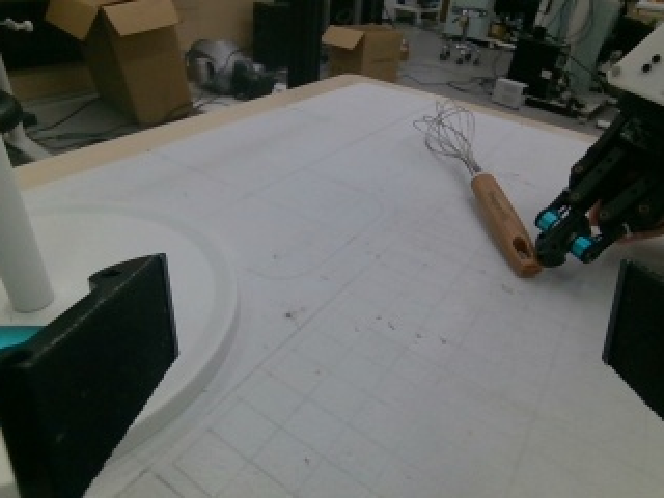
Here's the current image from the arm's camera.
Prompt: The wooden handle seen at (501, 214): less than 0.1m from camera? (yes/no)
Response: no

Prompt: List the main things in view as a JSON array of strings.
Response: ["whisk", "white table", "cardboard boxes", "black gripper fingers", "robot arm", "round white base with a pole", "cables"]

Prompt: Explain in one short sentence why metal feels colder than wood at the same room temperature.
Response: Metal conducts heat away from your skin faster than wood does.

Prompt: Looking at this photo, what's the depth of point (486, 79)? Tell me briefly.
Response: Roughly 3.596m.

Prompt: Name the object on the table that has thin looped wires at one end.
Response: It is a whisk.

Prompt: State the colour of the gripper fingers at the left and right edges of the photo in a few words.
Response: Black

